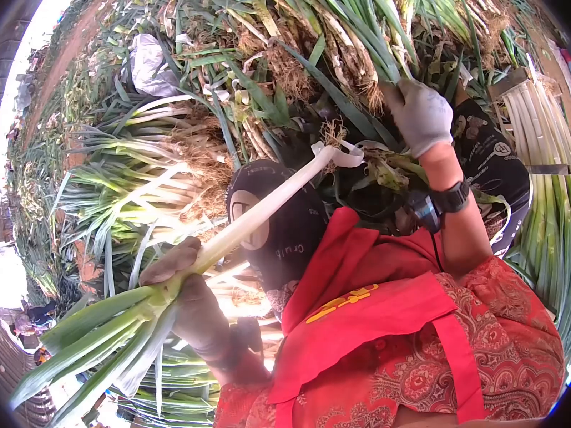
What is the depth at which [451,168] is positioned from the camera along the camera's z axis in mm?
222

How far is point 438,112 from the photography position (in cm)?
20.8

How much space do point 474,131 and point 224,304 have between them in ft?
3.036

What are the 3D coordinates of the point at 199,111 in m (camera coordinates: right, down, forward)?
(-0.311, -0.370, 0.689)

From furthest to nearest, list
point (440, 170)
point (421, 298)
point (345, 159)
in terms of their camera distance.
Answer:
point (345, 159) > point (440, 170) > point (421, 298)

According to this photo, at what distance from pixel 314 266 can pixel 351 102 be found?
39.7 cm

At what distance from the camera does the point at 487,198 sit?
29.4cm

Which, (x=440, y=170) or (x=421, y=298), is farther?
(x=440, y=170)

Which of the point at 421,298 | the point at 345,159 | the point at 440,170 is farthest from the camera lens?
the point at 345,159

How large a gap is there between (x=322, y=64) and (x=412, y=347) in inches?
24.28

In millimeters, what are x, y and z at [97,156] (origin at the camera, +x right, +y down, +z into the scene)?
(-756, -230, 615)

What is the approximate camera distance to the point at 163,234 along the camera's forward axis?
71.9 centimetres

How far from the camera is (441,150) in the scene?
0.219 m

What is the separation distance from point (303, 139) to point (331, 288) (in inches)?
16.84

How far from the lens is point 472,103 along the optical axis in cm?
41.1

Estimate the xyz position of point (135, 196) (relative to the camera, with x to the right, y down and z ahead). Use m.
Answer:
(-0.515, -0.058, 0.623)

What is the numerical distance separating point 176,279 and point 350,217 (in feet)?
0.944

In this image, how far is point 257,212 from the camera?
0.262 metres

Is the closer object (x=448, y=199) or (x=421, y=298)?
(x=421, y=298)

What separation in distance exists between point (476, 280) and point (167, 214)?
0.826 meters

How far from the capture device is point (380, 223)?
51.0 centimetres

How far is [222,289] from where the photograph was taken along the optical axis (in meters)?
0.705
